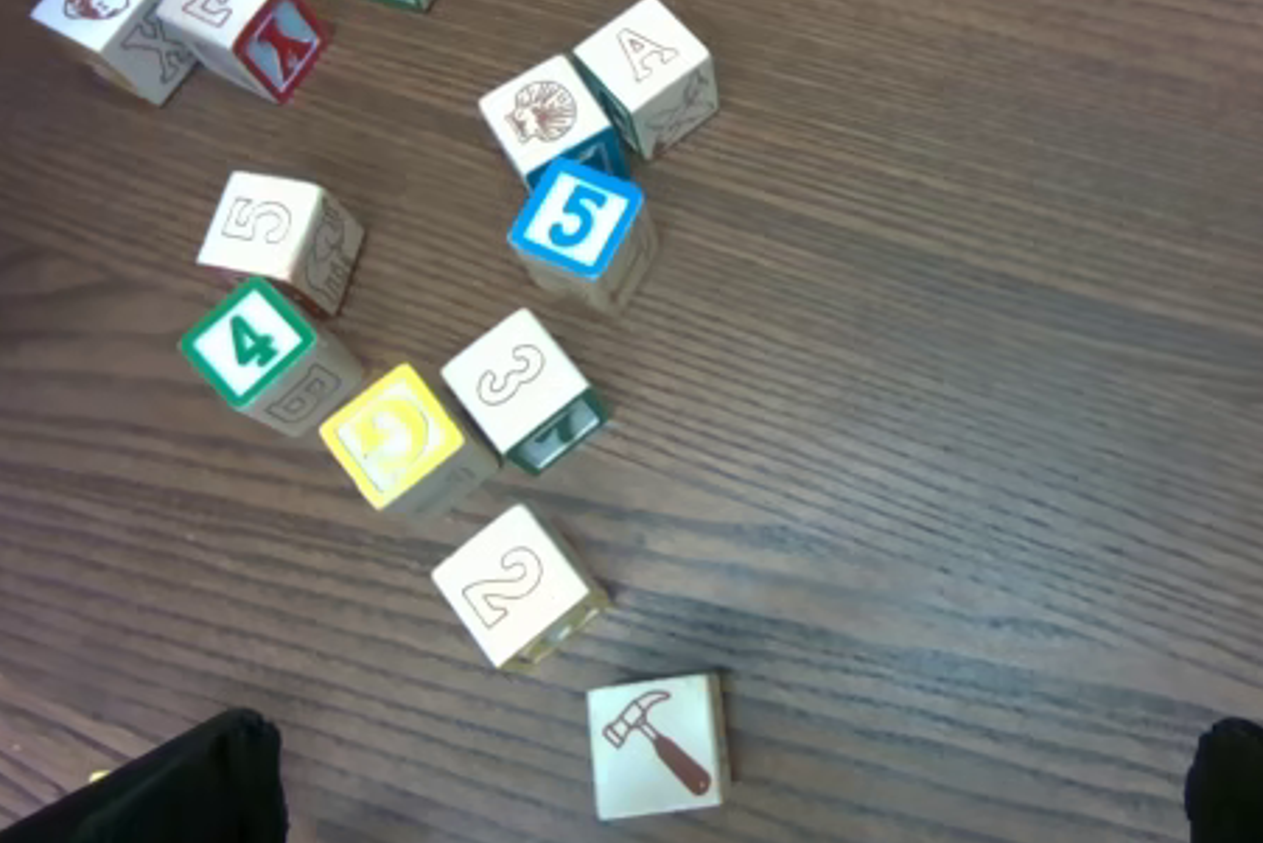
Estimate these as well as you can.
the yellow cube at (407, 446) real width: 3.1 centimetres
